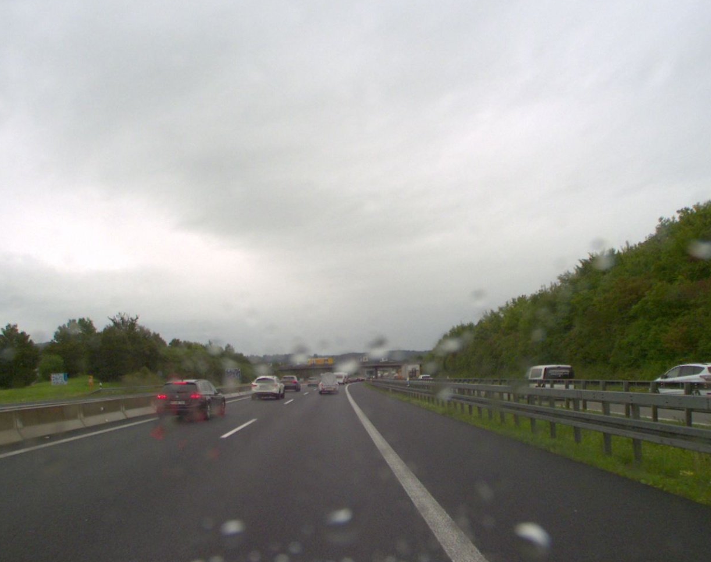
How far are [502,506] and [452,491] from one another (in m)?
1.14

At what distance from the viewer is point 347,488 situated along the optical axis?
7323 mm

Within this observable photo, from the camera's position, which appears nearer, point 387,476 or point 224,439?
point 387,476

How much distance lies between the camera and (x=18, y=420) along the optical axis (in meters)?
13.2

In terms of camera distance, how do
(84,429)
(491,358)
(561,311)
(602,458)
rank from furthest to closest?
(491,358), (561,311), (84,429), (602,458)

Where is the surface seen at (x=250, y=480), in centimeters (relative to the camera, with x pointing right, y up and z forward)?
(-159, -294, 800)

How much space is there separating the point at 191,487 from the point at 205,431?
26.8 ft

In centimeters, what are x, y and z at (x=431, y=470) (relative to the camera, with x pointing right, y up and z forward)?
(118, -297, 865)

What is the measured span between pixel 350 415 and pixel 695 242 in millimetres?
34504

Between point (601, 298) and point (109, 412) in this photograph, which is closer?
point (109, 412)

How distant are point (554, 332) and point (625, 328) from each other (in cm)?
1380

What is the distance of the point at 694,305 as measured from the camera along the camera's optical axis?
37.0 metres

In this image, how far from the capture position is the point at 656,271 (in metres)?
45.8

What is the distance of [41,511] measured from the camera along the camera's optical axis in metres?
6.16

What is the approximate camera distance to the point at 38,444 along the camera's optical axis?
12.6 metres

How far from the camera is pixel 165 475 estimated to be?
27.4 feet

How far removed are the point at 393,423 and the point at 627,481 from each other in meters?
10.3

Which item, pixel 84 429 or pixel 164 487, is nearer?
pixel 164 487

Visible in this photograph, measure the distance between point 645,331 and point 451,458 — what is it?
35237mm

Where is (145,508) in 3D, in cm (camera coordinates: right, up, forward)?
(-246, -260, 611)

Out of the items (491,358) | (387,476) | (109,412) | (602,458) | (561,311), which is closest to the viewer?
(387,476)

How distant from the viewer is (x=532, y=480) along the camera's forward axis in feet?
25.7

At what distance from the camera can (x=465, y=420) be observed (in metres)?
18.3
